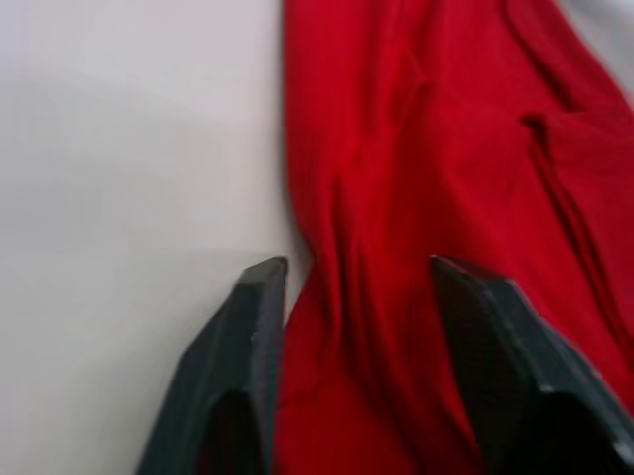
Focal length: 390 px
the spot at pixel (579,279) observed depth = 15.6 cm.
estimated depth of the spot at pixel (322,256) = 9.7 cm.
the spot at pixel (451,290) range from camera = 8.2 cm.
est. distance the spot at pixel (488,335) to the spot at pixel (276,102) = 9.8 cm.
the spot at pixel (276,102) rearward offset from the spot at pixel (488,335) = 6.3 cm.
